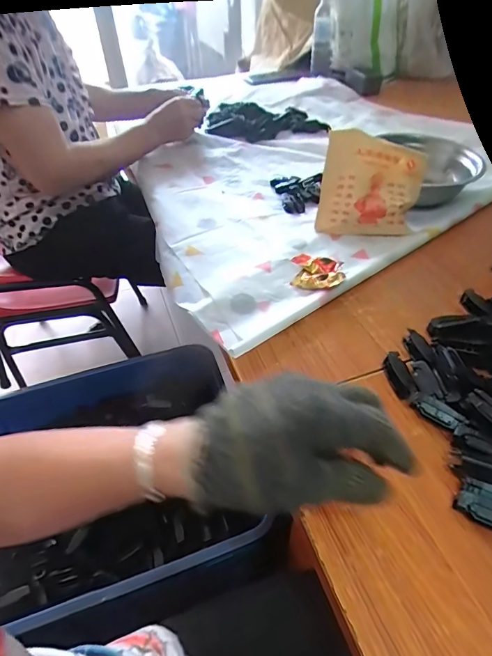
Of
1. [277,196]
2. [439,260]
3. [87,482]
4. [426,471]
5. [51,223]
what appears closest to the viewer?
[87,482]

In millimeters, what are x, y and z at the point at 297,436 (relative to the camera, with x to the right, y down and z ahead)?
(31, 66, 240)

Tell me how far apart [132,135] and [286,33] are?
90.8 cm

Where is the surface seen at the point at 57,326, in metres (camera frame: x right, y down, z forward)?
(-0.598, -0.006, 1.264)

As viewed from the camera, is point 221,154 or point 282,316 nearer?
point 282,316

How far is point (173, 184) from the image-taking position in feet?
2.376

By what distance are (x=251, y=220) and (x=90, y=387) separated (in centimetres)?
49.2

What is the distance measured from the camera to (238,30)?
2.091 meters

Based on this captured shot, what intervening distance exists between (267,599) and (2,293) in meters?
0.782

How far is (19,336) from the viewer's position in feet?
4.075

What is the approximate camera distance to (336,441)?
240 mm

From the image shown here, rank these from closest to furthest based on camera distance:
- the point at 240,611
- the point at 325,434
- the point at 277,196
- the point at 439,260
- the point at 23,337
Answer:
1. the point at 325,434
2. the point at 240,611
3. the point at 439,260
4. the point at 277,196
5. the point at 23,337

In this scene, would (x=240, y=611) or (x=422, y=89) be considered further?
(x=422, y=89)

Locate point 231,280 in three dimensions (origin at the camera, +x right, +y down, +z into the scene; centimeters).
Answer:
(-2.0, -6.1, 52.0)

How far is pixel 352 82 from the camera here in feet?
3.892

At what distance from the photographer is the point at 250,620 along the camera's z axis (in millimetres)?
404

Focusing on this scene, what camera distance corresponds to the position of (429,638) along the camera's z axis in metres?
0.262

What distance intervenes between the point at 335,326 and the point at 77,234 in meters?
0.627

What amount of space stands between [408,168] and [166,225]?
368mm

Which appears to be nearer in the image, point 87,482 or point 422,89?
point 87,482

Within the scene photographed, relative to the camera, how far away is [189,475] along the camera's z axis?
9.89 inches

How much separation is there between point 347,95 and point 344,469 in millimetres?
1091

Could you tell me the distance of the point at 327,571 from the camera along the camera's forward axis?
0.291m
